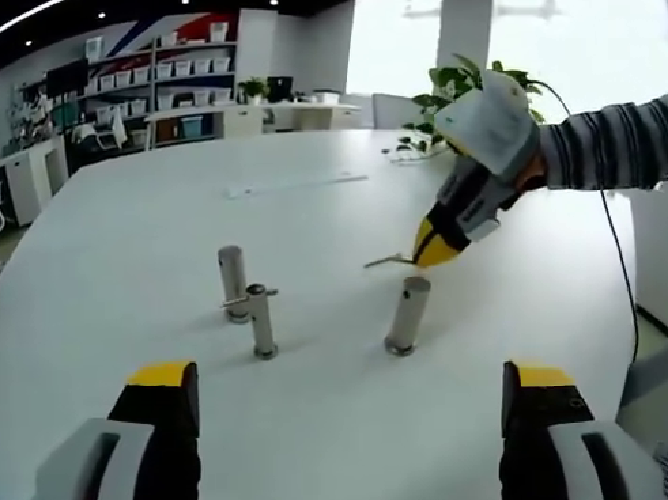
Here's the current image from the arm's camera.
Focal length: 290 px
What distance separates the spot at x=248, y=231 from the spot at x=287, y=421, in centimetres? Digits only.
26.2
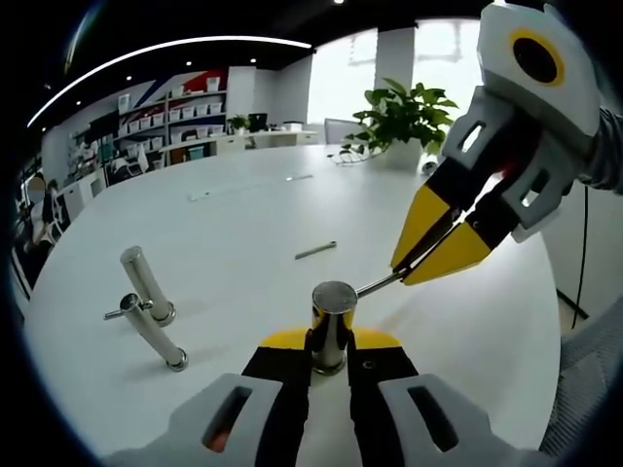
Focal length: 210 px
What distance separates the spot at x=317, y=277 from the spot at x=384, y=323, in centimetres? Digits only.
7.5
